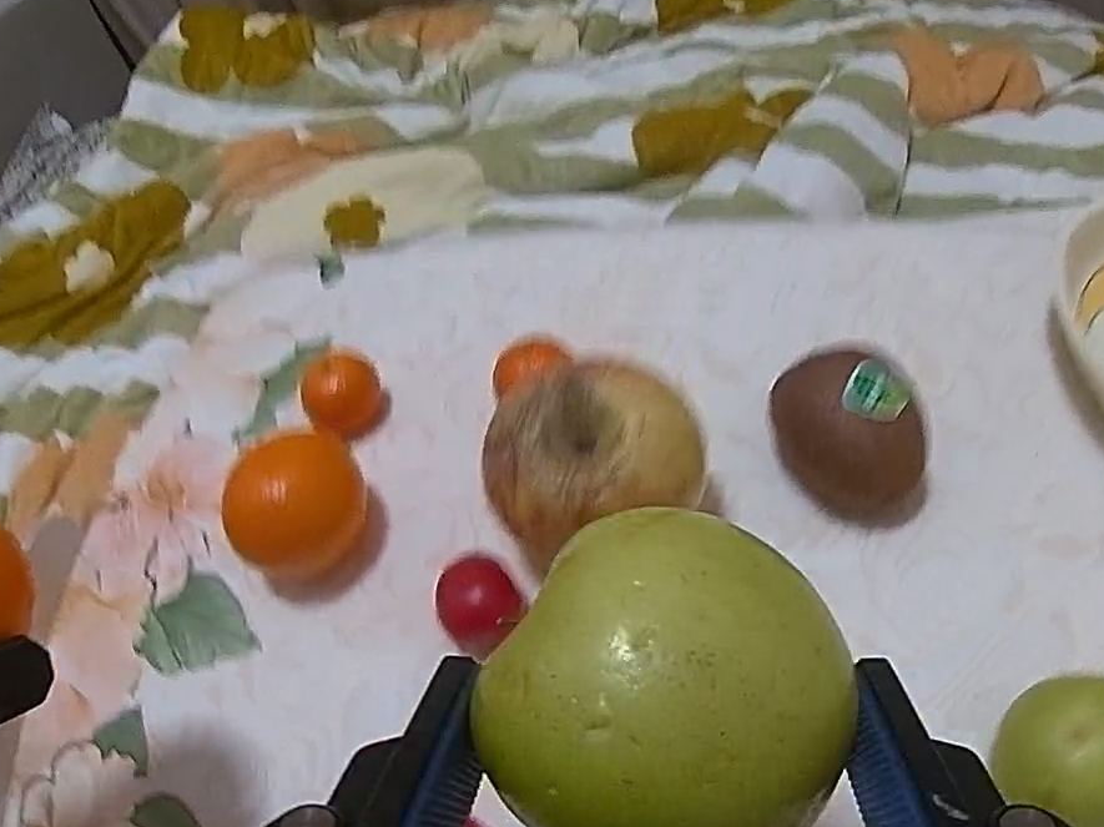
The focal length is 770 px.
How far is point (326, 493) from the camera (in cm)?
26.1
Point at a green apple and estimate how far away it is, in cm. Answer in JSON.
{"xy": [669, 704], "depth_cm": 9.0}
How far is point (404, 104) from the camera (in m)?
0.87
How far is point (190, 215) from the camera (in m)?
0.81
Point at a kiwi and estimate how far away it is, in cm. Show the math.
Location: (848, 434)
Edges: (825, 348), (874, 517)
Apparent span = √((874 − 825)² + (517 − 348)²) = 176 px
Real span ≈ 6.2 cm
Distance from the camera = focal length × real span ÷ apparent span = 770 × 6.2 ÷ 176 = 27.1 cm
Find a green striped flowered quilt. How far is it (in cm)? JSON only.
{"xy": [613, 90], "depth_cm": 82.9}
